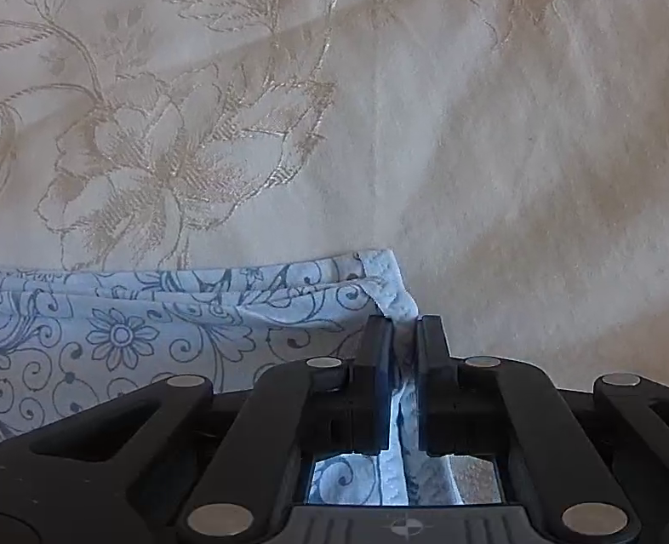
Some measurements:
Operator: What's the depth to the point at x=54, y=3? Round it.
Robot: 21cm.
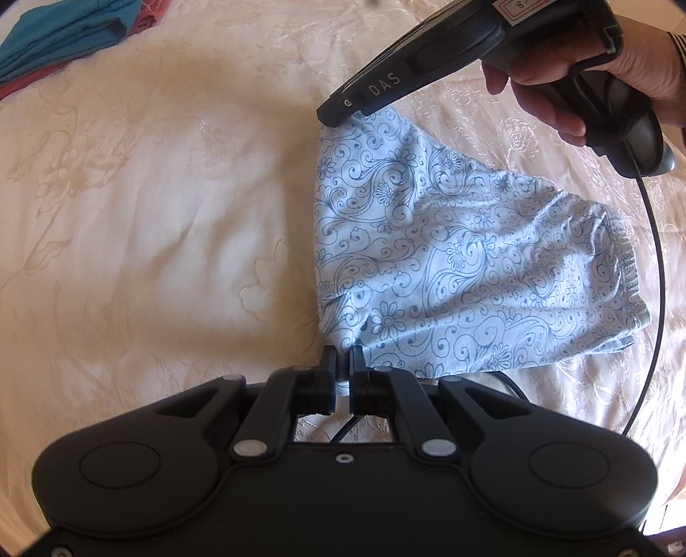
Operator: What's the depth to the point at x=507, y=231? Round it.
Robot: 20cm.
